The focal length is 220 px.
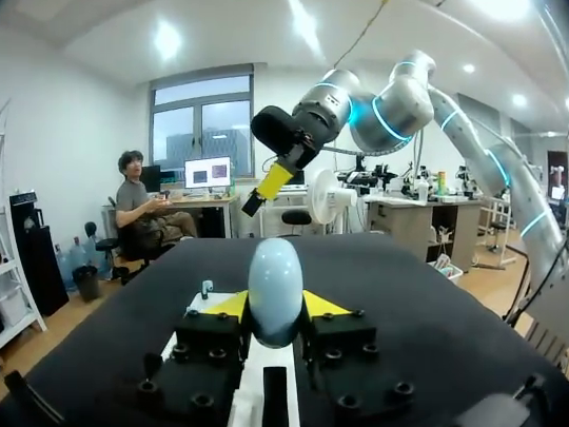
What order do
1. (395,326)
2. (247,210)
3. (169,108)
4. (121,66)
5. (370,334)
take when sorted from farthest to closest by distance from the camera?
1. (169,108)
2. (121,66)
3. (247,210)
4. (395,326)
5. (370,334)

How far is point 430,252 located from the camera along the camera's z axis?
59.48 inches

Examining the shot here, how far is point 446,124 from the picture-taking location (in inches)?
19.23

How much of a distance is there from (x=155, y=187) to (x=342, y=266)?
2.561 m

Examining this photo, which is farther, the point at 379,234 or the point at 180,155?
the point at 180,155

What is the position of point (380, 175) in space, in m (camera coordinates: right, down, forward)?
(0.798, -0.309, 1.694)

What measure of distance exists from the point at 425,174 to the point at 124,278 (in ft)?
10.654

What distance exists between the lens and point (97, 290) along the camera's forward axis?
1296 mm

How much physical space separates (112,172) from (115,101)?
0.989 m

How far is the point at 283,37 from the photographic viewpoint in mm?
1937

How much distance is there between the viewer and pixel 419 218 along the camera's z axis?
1.390m

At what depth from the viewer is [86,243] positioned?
1561 millimetres

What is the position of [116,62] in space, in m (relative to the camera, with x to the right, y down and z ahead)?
(-2.022, -1.837, 1.625)

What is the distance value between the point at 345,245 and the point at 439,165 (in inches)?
119.25

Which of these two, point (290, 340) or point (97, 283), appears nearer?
point (290, 340)

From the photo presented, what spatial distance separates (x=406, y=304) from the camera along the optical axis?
299 mm

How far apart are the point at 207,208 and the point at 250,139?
120.6cm

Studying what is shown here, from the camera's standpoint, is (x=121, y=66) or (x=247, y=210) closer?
(x=247, y=210)

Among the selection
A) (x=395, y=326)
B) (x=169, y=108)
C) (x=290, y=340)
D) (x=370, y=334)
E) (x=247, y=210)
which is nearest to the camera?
(x=370, y=334)

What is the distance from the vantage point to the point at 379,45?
1974mm

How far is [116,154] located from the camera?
7.306ft

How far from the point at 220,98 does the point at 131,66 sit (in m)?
1.406

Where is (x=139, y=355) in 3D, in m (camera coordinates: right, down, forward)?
(-0.177, 0.179, 0.189)
